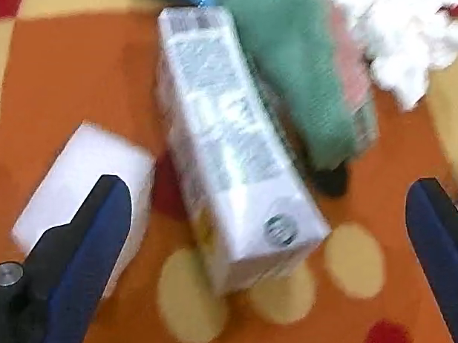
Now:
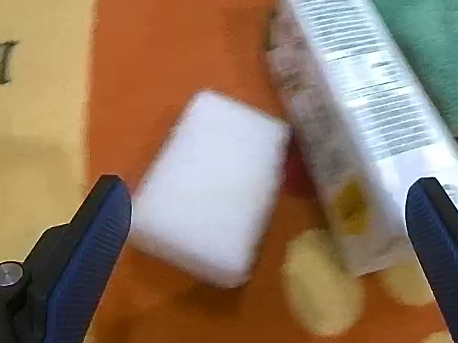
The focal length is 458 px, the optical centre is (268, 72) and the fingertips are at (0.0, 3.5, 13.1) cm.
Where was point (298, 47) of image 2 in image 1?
[170, 85]
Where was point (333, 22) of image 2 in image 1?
[199, 63]
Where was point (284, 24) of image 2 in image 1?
[163, 62]
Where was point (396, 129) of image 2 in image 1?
[244, 162]
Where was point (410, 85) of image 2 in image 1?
[261, 121]
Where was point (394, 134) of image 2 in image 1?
[242, 167]
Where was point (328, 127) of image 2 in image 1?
[188, 159]
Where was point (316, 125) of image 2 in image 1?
[181, 157]
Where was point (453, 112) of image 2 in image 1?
[315, 145]
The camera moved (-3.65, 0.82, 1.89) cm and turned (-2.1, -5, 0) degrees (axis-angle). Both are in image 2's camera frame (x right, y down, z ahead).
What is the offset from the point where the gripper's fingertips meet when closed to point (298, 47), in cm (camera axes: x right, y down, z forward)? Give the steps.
Match in image 1: (170, 85)
Lens distortion: small
Without the rotation = (170, 85) rotated by (2.1, 5, 0) degrees = (211, 68)
Disparity in x = 211 - 298 = -87 px
Pixels from centre = 211 - 268 = -57 px
Depth = (focal length * move right - pixels from centre * move ahead) / disparity = (458 * (-3.65) - (-57) * 1.89) / (-87) = (-1671.7 - (-107.73)) / (-87) = -1563.97 / (-87) = 18.0 cm
Right of the camera = (x - centre x) * depth / focal length = (298 - 268) * 18.0 / 458 = 1.2 cm
Down from the camera = (y - centre y) * depth / focal length = (47 - 72) * 18.0 / 458 = -1.0 cm
Offset = (right, down, depth) - fingertips = (1.2, -1.0, 18.0) - (0.0, 3.5, 13.1) = (1.2, -4.5, 4.9) cm
Would closing now pinch that exact spot? no
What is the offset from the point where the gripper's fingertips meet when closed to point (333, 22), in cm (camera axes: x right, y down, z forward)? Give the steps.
Match in image 1: (199, 63)
Lens distortion: small
Without the rotation = (199, 63) rotated by (2.1, 5, 0) degrees = (239, 46)
Disparity in x = 239 - 333 = -94 px
Pixels from centre = 239 - 268 = -29 px
Depth = (focal length * move right - pixels from centre * move ahead) / disparity = (458 * (-3.65) - (-29) * 1.89) / (-94) = (-1671.7 - (-54.81)) / (-94) = -1616.89 / (-94) = 17.2 cm
Right of the camera = (x - centre x) * depth / focal length = (333 - 268) * 17.2 / 458 = 2.4 cm
Down from the camera = (y - centre y) * depth / focal length = (22 - 72) * 17.2 / 458 = -1.9 cm
Offset = (right, down, depth) - fingertips = (2.4, -1.9, 17.2) - (0.0, 3.5, 13.1) = (2.4, -5.4, 4.1) cm
Would closing now pinch that exact spot? no
